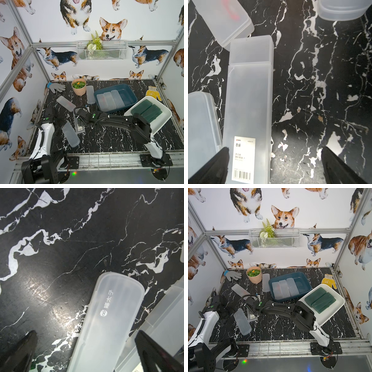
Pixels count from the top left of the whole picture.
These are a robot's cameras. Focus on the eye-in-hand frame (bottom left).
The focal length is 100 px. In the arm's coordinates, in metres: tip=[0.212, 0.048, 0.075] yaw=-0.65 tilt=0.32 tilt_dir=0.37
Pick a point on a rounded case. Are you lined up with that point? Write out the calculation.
Rounded case: at (111, 323)
Spot straight below the gripper: (80, 303)
Error right in the picture ≈ 0.044 m
Error up in the picture ≈ -0.027 m
Picture right, in the arm's axes = (cos(yaw), sin(yaw)) = (cos(-0.65), sin(-0.65)) = (0.796, -0.605)
Picture up, in the arm's axes = (-sin(yaw), cos(yaw)) = (0.605, 0.796)
Move = error right * picture right + error up * picture up = 0.044 * (0.796, -0.605) + (-0.027) * (0.605, 0.796) = (0.019, -0.048) m
Target = tip + move = (0.212, 0.048) + (0.019, -0.048) = (0.231, 0.000) m
Distance to move = sqrt(0.019^2 + (-0.048)^2) = 0.052 m
Lined up (within 0.02 m)? 0.052 >= 0.02, so no
